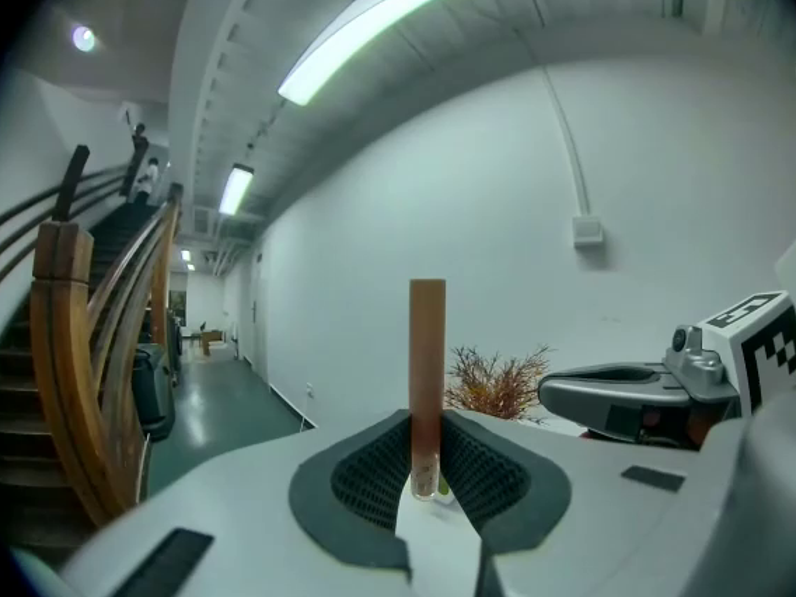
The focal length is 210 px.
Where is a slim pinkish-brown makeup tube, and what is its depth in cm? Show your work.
Pixel: (429, 359)
Edge pixels: (408, 389), (443, 389)
Size in the image = 443 - 408 = 35 px
True size: about 1.7 cm
Distance = focal length * true size / size in the image = 210 * 1.7 / 35 = 10.2 cm
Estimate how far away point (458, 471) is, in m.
0.08
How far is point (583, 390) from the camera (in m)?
0.12
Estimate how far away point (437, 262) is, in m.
0.87
